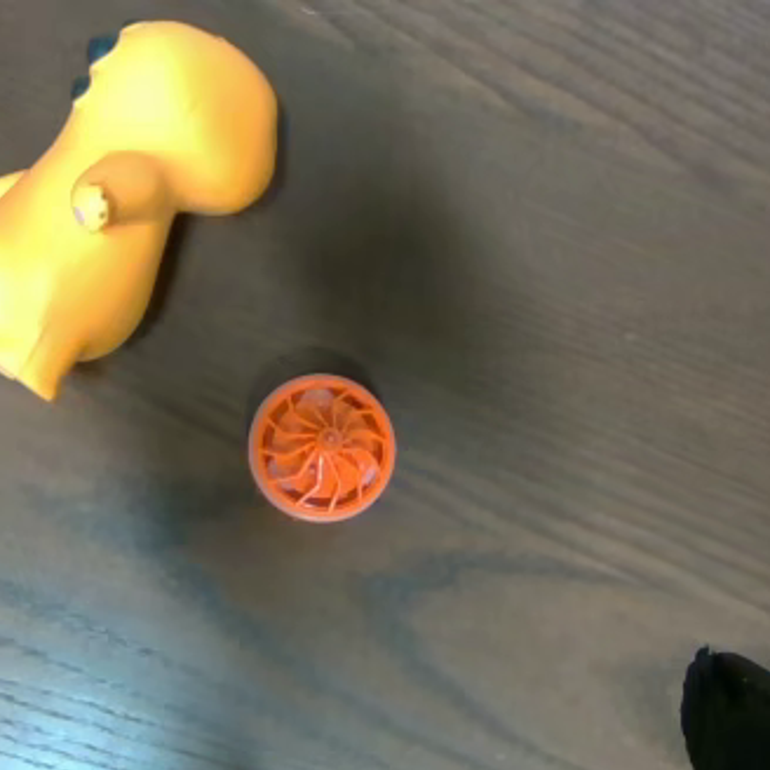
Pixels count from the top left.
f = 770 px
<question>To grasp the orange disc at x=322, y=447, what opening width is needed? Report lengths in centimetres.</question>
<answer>5.1 cm.</answer>
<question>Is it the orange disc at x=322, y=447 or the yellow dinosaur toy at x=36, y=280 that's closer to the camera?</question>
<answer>The yellow dinosaur toy.</answer>
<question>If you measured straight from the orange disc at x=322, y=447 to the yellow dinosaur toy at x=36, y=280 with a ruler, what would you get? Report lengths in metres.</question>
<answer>0.105 m.</answer>
